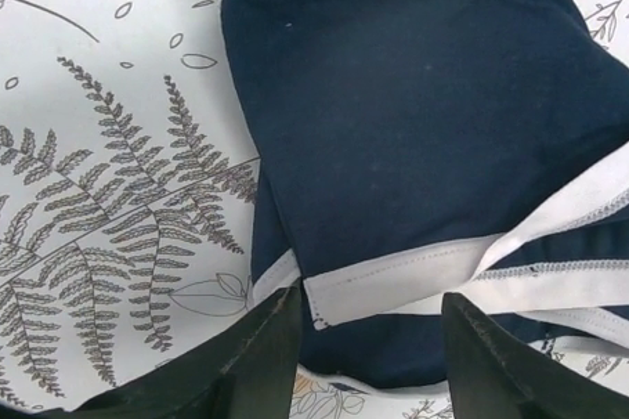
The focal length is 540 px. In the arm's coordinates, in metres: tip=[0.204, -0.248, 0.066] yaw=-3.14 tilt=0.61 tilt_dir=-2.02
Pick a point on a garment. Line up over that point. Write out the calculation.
Garment: pixel (451, 138)
Spot straight below the gripper: (354, 279)
Error right in the picture ≈ 0.029 m
Error up in the picture ≈ 0.041 m
Picture right, in the arm's axes = (cos(yaw), sin(yaw)) = (cos(-3.14), sin(-3.14)) = (-1.000, -0.002)
Picture up, in the arm's axes = (-sin(yaw), cos(yaw)) = (0.002, -1.000)
Move = error right × picture right + error up × picture up = 0.029 × (-1.000, -0.002) + 0.041 × (0.002, -1.000) = (-0.029, -0.041) m
Goal = tip + move = (0.204, -0.248) + (-0.029, -0.041) = (0.175, -0.289) m
Length of the move = √((-0.029)² + (-0.041)²) = 0.050 m
Lined up before the move (within 0.02 m)? 0.050 ≥ 0.02, so no
